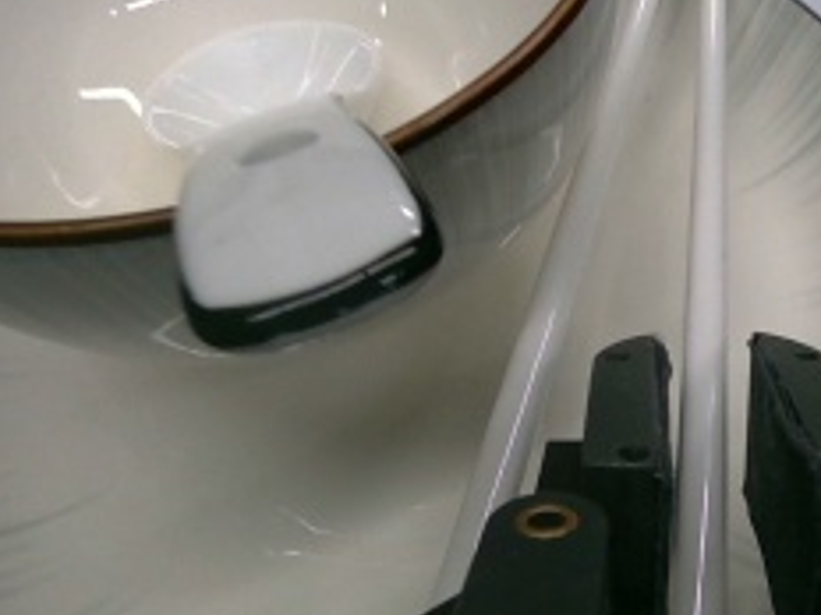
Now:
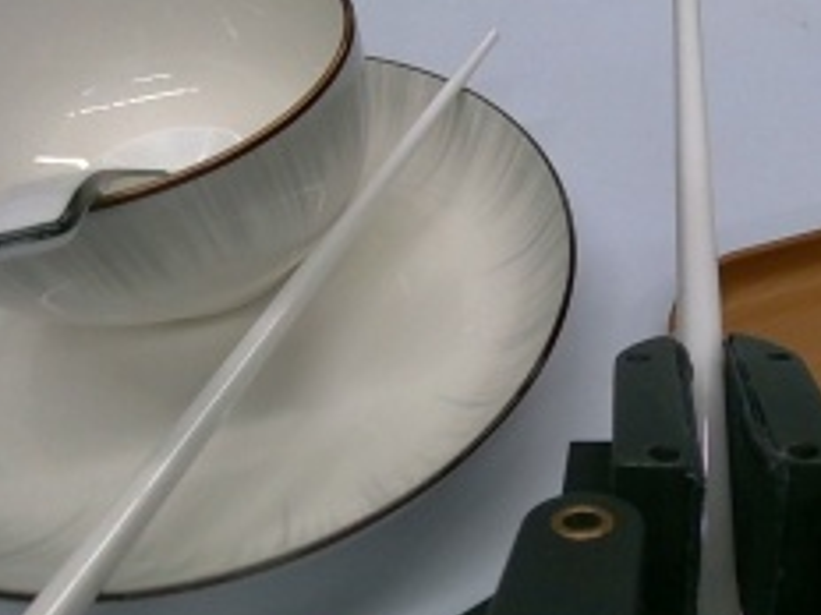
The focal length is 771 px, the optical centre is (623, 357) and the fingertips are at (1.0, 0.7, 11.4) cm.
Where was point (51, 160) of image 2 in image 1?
[95, 94]
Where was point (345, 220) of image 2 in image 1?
[593, 157]
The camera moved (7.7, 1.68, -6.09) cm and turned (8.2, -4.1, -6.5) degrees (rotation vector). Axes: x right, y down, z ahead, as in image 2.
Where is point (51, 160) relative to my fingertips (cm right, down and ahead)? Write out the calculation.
Match in image 1: (95, 94)
Lens distortion: small
Without the rotation = (95, 94) rotated by (-8.2, 4.1, 6.5) degrees = (215, 171)
Parallax in x = 215 - 51 = 164 px
Pixels from centre = 215 - 623 = -408 px
Depth = (focal length * move right - pixels from centre * move ahead) / parallax = (771 * 7.7 - (-408) * (-6.09)) / 164 = (5936.7 - 2484.72) / 164 = 3451.98 / 164 = 21.0 cm
Right of the camera ≈ -15.8 cm
Down from the camera ≈ -5.5 cm
From the fingertips = (right, down, depth) - fingertips = (-15.8, -5.5, 21.0) - (1.0, 0.7, 11.4) = (-16.8, -6.2, 9.6) cm
If I closed now, would that point be between the fingertips? no
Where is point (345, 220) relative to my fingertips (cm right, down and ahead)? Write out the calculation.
Match in image 1: (593, 157)
Lens distortion: small
Without the rotation = (593, 157) rotated by (-8.2, 4.1, 6.5) degrees = (664, 272)
Parallax in x = 664 - 345 = 319 px
Pixels from centre = 664 - 623 = 41 px
Depth = (focal length * move right - pixels from centre * move ahead) / parallax = (771 * 7.7 - 41 * (-6.09)) / 319 = (5936.7 - (-249.69)) / 319 = 6186.39 / 319 = 19.4 cm
Right of the camera = (x - centre x) * depth / focal length = (345 - 623) * 19.4 / 771 = -7.0 cm
Down from the camera = (y - centre y) * depth / focal length = (220 - 357) * 19.4 / 771 = -3.4 cm
From the fingertips = (right, down, depth) - fingertips = (-7.0, -3.4, 19.4) - (1.0, 0.7, 11.4) = (-8.0, -4.1, 8.0) cm
If I closed now, would that point be between the fingertips? no
